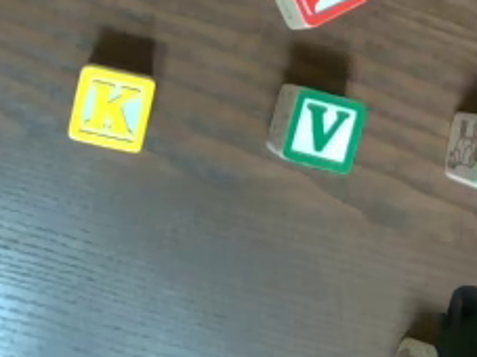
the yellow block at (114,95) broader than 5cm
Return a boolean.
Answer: False
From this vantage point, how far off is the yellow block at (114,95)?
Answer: Around 27.3cm
